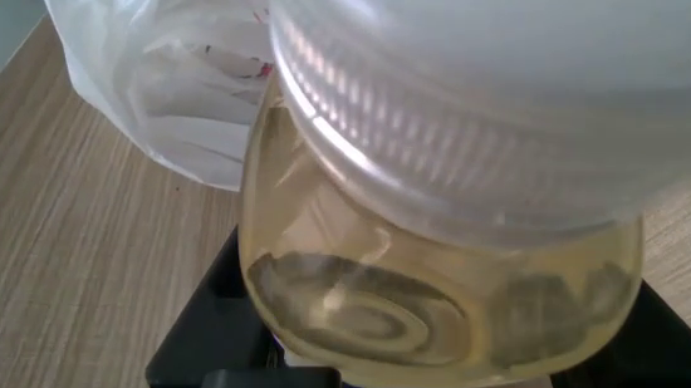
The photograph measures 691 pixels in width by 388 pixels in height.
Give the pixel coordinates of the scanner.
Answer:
(201, 350)

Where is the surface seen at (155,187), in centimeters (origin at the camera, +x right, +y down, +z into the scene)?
(-12.2, -0.4, 26.9)

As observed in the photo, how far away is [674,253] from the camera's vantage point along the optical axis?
31.2cm

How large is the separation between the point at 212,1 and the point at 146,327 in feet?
0.722

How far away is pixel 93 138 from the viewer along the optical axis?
0.903 feet

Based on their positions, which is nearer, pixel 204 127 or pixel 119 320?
pixel 119 320

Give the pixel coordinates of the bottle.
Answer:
(439, 219)

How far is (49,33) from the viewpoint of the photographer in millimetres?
321

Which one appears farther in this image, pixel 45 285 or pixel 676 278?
pixel 676 278

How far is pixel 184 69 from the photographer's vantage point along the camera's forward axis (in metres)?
0.331

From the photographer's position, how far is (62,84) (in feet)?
0.964

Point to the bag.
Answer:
(150, 68)

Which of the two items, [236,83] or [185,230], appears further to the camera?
[236,83]

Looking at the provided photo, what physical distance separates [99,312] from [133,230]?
2.05 inches

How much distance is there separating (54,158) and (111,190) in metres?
0.038

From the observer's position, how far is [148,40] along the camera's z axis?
0.254m

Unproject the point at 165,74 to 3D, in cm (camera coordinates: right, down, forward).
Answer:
(-13.8, -9.2, 31.8)

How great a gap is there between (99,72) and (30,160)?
0.236 feet

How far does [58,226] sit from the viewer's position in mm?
229

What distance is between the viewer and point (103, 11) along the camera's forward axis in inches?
9.13
